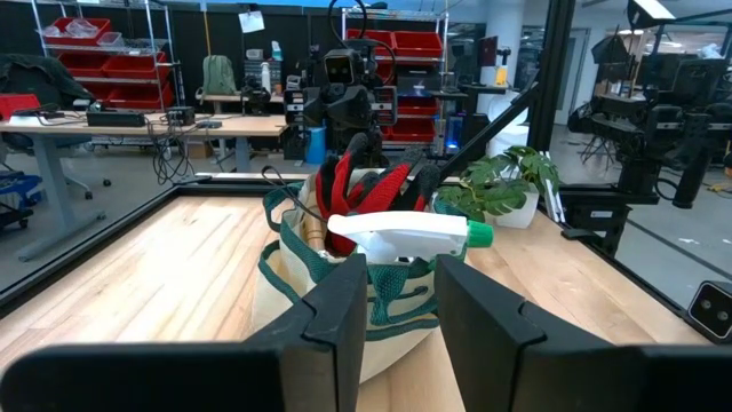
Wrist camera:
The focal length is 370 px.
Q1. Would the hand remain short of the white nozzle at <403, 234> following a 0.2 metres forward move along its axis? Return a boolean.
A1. false

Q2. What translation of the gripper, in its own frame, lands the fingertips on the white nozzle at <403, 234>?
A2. 0.008 metres to the right, 0.028 metres down, 0.093 metres forward

